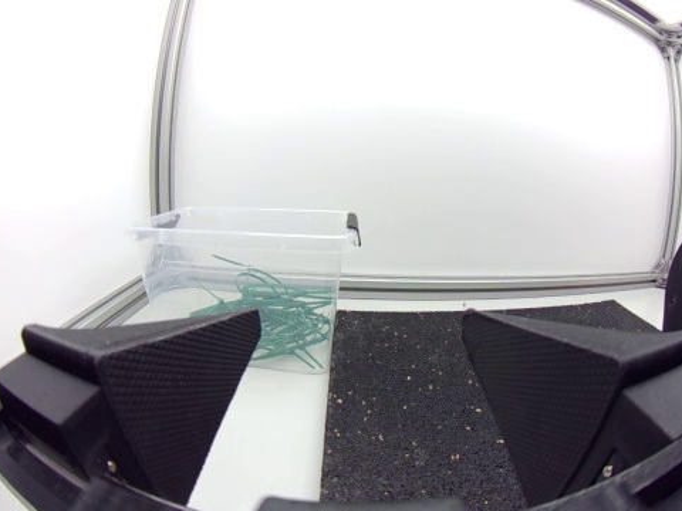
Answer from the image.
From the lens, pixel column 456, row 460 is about 0.22 meters away.
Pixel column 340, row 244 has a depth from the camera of 0.31 meters.
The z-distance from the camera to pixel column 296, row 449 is 0.26 meters.
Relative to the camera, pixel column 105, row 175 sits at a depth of 0.42 meters.
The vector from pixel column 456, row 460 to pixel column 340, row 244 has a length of 0.23 meters.
